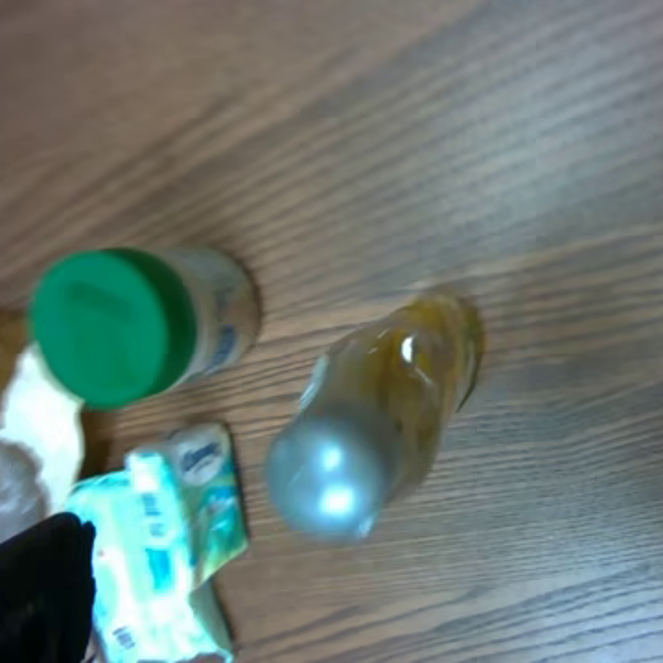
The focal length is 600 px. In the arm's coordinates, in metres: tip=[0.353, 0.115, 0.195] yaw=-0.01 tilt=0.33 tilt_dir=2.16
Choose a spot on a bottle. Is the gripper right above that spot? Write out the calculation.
Bottle: pixel (350, 457)
Where the gripper would land: (493, 334)
Gap right in the picture ≈ -0.022 m
Gap up in the picture ≈ -0.002 m
Picture right, in the arm's axes = (cos(yaw), sin(yaw)) = (cos(-0.01), sin(-0.01)) = (1.000, -0.010)
Picture up, in the arm's axes = (-sin(yaw), cos(yaw)) = (0.010, 1.000)
Move = gap right × picture right + gap up × picture up = -0.022 × (1.000, -0.010) + (-0.002) × (0.010, 1.000) = (-0.022, -0.002) m
New position = tip + move = (0.353, 0.115) + (-0.022, -0.002) = (0.331, 0.113) m
Length of the move = √((-0.022)² + (-0.002)²) = 0.022 m
Lined up (within 0.02 m)? 0.022 ≥ 0.02, so no
